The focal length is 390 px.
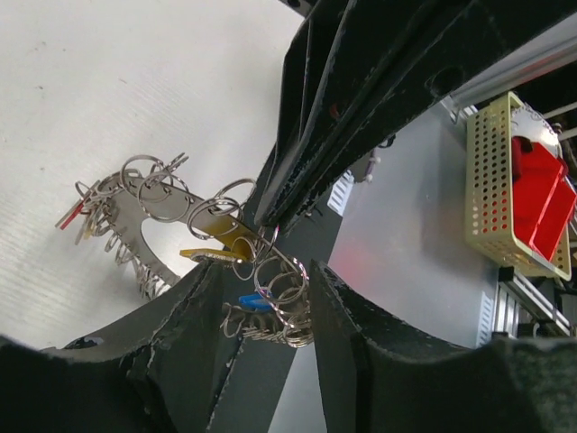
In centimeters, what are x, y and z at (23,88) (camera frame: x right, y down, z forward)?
(-22.1, -10.6, 31.3)

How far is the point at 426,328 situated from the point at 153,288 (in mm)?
405

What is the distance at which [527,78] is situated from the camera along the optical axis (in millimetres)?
663

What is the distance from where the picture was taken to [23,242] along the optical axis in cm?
29.1

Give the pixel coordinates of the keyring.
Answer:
[142,211]

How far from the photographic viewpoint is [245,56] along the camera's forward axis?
467mm

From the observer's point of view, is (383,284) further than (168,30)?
Yes

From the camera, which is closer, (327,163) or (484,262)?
(327,163)

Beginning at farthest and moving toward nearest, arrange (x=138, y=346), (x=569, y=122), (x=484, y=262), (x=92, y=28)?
(x=569, y=122) → (x=484, y=262) → (x=92, y=28) → (x=138, y=346)

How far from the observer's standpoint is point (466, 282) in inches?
25.85

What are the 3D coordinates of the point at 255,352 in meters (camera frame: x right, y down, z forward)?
(-0.034, 0.137, 0.393)

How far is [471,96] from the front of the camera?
0.721 meters

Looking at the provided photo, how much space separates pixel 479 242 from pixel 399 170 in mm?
191

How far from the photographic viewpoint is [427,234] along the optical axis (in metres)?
0.620

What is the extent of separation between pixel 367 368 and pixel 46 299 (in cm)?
30.8

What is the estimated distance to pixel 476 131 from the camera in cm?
72.9

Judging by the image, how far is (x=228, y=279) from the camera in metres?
0.388

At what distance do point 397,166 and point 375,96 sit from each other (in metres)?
0.504
